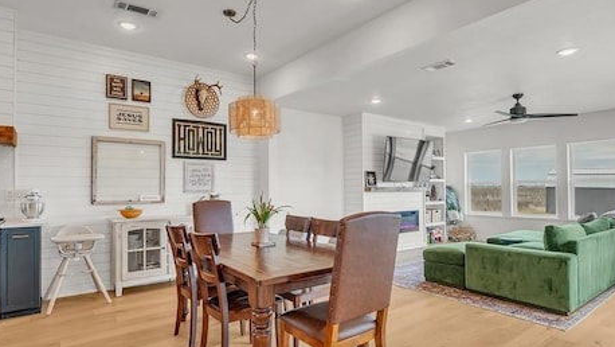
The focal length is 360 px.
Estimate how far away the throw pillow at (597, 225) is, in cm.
437.1
